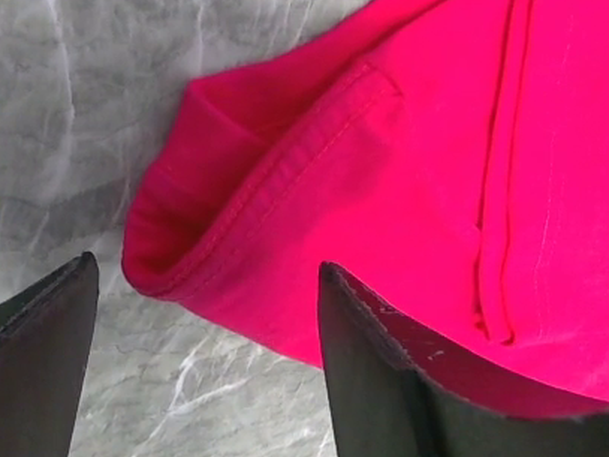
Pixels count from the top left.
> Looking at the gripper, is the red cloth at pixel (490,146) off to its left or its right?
Right.
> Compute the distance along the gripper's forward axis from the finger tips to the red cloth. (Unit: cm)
4.9 cm.
